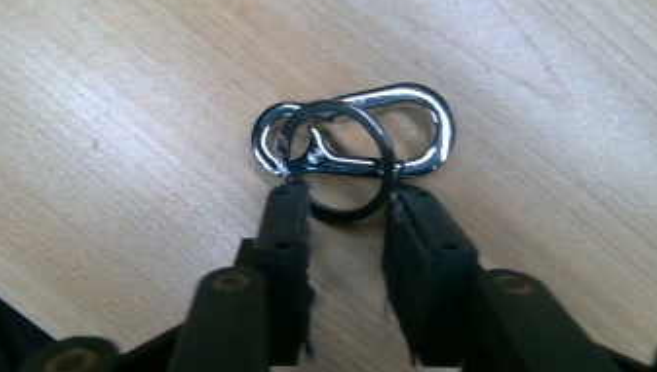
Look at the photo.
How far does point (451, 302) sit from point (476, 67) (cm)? 6.2cm
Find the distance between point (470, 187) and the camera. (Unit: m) 0.109m
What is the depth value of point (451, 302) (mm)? 73mm
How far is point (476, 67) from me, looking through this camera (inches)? 4.2in
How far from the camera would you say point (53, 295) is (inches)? 4.4in
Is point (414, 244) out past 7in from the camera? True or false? false
